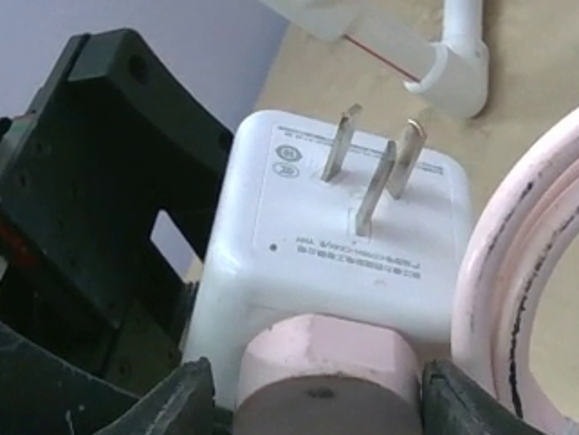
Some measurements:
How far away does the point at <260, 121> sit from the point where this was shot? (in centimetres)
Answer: Approximately 17.8 cm
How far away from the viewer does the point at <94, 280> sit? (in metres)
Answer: Approximately 0.192 m
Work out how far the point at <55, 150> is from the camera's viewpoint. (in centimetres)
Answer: Approximately 18.7 cm
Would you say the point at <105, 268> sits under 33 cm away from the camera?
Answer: Yes
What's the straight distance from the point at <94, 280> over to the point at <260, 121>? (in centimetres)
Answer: Approximately 5.7 cm
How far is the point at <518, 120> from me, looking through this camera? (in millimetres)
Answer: Approximately 451 mm
